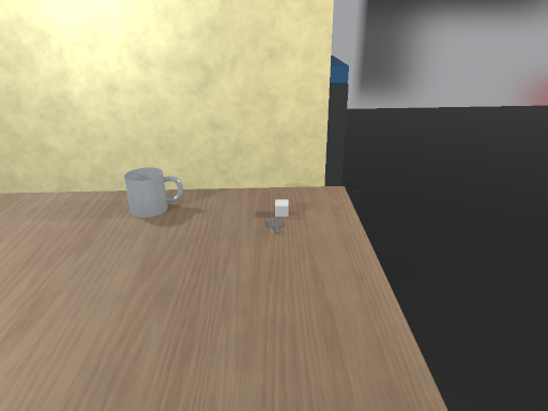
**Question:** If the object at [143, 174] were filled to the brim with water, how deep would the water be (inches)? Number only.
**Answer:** 3

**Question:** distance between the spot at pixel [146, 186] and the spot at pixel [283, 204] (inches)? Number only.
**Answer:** 10

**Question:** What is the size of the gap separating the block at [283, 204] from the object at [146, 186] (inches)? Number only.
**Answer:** 7

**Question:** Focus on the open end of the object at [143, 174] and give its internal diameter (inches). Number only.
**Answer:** 3

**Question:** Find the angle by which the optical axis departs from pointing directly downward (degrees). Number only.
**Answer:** 64

